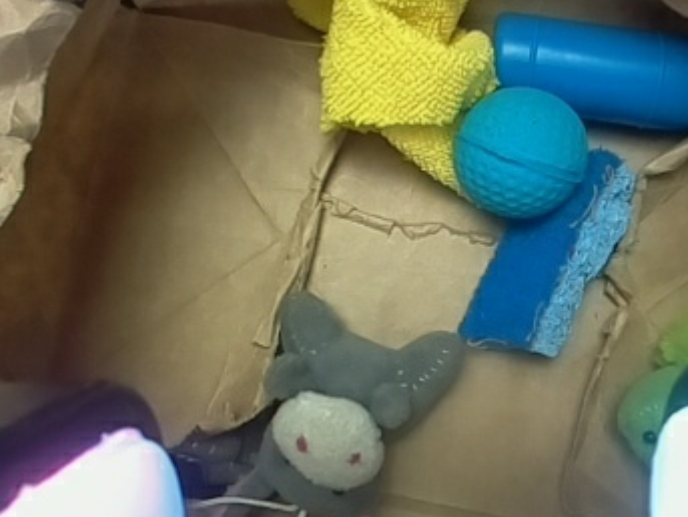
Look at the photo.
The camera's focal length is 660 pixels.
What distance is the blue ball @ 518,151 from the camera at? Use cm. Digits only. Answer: 18.1
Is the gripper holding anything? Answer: No, the gripper doesn't appear to be holding anything.
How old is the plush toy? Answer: I can't tell the toy's age from the photo.
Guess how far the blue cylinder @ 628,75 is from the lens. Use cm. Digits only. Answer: 20.2
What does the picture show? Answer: It shows a grey plush animal, a dimpled blue ball, a blue cylinder, a yellow cloth, a two-tone blue piece of fabric and part of a green object on brown paper, with gripper fingers at the bottom edges.
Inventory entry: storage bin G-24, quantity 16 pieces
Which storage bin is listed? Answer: Bin G-24
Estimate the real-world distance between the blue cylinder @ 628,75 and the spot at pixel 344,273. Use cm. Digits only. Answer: 11.6
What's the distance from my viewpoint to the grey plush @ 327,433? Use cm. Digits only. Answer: 18.9
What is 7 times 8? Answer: 7 times 8 is 56.
